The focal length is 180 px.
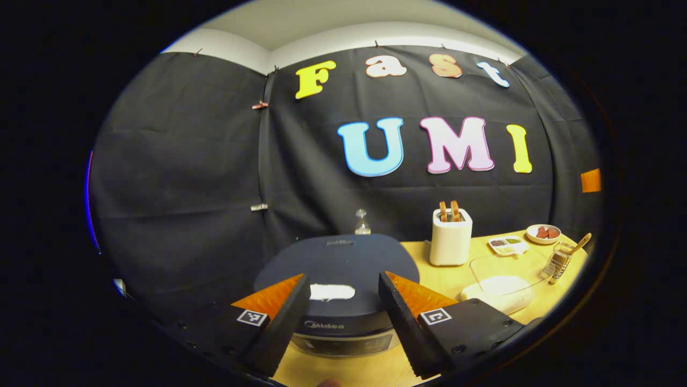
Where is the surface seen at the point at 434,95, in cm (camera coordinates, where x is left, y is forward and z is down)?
(-47.1, 66.0, -58.4)

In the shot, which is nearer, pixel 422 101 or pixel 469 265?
pixel 469 265

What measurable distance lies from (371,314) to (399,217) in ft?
2.351

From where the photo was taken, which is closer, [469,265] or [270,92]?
[469,265]

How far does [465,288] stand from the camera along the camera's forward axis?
267mm

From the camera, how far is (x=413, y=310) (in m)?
0.073

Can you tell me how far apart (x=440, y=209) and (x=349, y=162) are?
1.672 feet

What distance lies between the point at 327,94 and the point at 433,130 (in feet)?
2.045

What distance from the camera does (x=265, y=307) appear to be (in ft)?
0.254

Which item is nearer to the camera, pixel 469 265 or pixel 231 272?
pixel 469 265

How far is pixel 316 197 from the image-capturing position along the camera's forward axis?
87.4 cm

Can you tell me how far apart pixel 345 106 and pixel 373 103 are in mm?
149

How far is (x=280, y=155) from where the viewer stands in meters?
0.935

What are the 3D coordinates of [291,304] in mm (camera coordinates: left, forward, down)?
(34, 85, 80)

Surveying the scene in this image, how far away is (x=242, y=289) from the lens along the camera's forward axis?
670 millimetres

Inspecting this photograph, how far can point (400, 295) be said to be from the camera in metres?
0.095

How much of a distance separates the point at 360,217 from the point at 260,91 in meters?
1.154

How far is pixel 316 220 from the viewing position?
35.66 inches

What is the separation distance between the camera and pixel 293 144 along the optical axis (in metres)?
0.890

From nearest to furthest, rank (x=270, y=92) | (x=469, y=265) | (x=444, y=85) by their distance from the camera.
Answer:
1. (x=469, y=265)
2. (x=444, y=85)
3. (x=270, y=92)

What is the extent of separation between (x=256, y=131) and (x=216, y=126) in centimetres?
28.2

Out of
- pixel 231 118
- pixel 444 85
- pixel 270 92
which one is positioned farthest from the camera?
pixel 270 92

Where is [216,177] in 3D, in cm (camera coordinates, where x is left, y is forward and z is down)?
(62.1, 66.5, -9.6)
